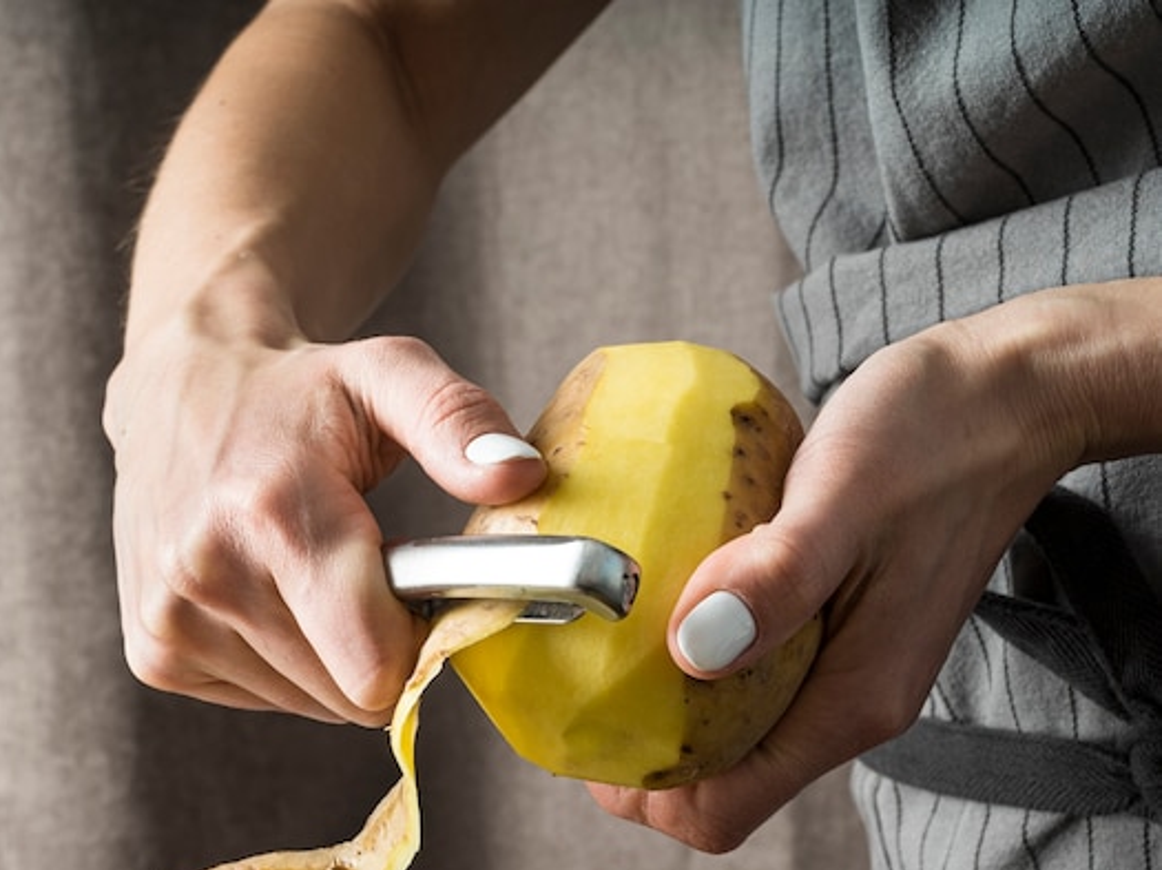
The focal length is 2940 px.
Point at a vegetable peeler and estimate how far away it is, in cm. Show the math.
Position in the image: (516, 574)
Edge pixels: (384, 563), (638, 581)
Span in pixels = sqrt((638 - 384)^2 + (581 - 563)^2) = 255 px
Physical span ≈ 6.9 cm
Distance = focal length * physical span / span in pixels = 2940 * 6.9 / 255 = 79.6 cm
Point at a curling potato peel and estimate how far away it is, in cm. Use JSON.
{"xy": [284, 868], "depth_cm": 89.0}
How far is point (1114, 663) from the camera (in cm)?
101.2
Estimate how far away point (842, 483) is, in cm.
87.0
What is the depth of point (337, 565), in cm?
90.6
